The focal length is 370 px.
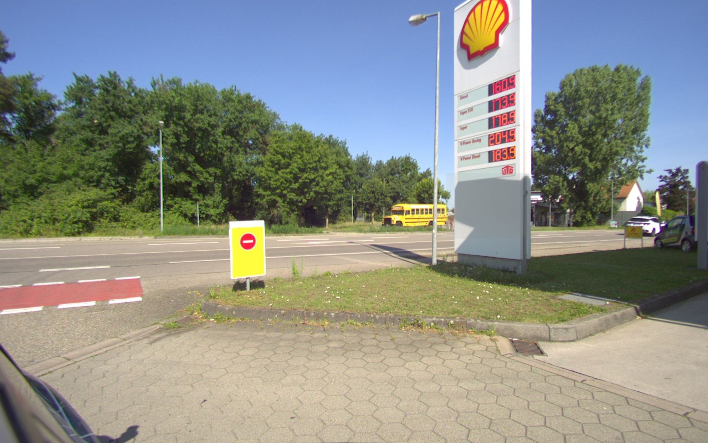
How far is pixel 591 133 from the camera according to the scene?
188ft

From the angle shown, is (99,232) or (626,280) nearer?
(626,280)

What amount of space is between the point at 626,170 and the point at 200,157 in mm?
61270

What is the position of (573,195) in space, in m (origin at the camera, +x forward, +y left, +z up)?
(60.94, -37.27, 3.93)

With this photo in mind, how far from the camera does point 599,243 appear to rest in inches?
862

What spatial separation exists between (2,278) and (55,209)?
71.3 ft

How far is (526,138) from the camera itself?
854cm

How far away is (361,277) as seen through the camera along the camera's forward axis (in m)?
8.40

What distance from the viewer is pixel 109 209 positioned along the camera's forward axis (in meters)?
27.0

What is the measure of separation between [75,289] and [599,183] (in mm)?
68646

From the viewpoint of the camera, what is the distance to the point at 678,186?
262 ft

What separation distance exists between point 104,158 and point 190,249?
79.3ft

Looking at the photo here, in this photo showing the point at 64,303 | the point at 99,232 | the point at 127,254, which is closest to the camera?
the point at 64,303

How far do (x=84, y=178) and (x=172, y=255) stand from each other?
2426cm

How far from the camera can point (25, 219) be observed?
24944 millimetres

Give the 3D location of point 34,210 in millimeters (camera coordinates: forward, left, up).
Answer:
(25422, 21727, 642)

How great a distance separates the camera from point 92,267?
976 cm

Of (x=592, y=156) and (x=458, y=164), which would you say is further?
(x=592, y=156)

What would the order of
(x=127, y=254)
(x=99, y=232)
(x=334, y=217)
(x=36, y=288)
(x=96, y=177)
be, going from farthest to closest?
(x=334, y=217), (x=96, y=177), (x=99, y=232), (x=127, y=254), (x=36, y=288)

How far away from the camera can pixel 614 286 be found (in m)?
7.11

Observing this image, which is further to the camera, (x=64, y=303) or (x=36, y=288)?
(x=36, y=288)

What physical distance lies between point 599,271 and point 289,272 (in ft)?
25.3

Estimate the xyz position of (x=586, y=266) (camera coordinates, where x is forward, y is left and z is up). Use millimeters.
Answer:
(10208, -6614, -1252)
